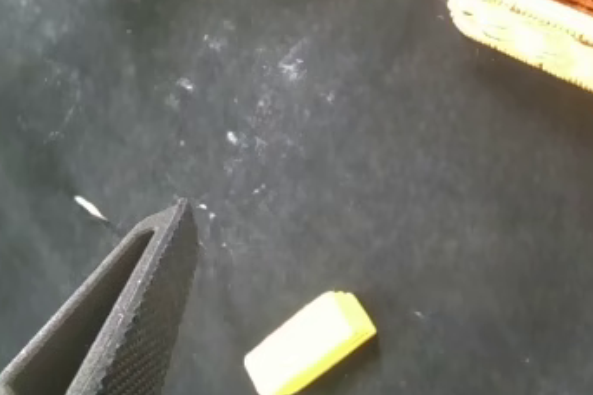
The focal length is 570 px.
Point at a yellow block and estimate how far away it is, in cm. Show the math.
Pixel: (330, 328)
Opposite edges: (254, 384), (360, 306)
Span in the image = sqrt((360 - 254)^2 + (384 - 306)^2) = 132 px
True span: about 7.1 cm
Distance from the camera = focal length * true span / span in the image = 570 * 7.1 / 132 = 30.7 cm
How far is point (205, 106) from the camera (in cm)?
38.6
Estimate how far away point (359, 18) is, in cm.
34.4
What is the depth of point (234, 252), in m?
0.36
